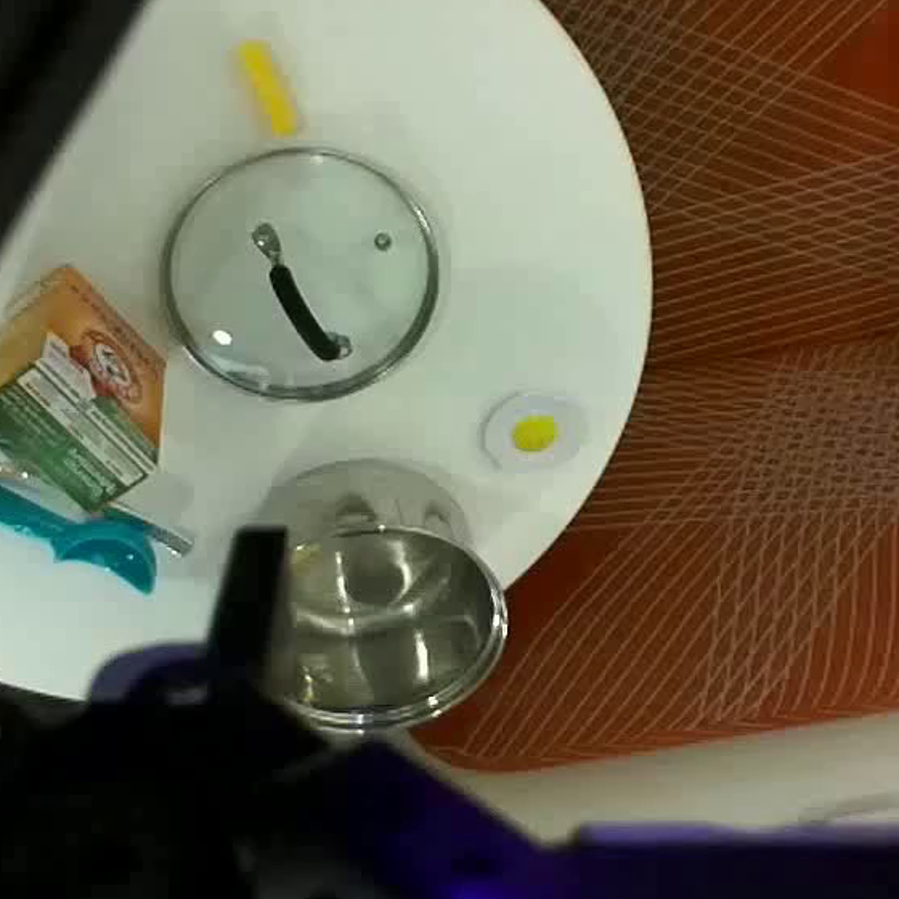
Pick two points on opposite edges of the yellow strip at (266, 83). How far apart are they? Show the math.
Actual size: about 5.5 cm
Opposite edges: (246, 40), (290, 133)
Size in the image = sqrt((290 - 246)^2 + (133 - 40)^2) = 103 px
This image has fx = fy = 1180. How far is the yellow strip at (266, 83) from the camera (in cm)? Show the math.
Distance = focal length * actual size / size in the image = 1180 * 5.5 / 103 = 63.0 cm
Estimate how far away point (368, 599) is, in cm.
82.8
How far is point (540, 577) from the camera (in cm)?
94.7
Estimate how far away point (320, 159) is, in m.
0.68
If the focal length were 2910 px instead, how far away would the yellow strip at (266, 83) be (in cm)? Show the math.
Distance = focal length * actual size / size in the image = 2910 * 5.5 / 103 = 155.4 cm
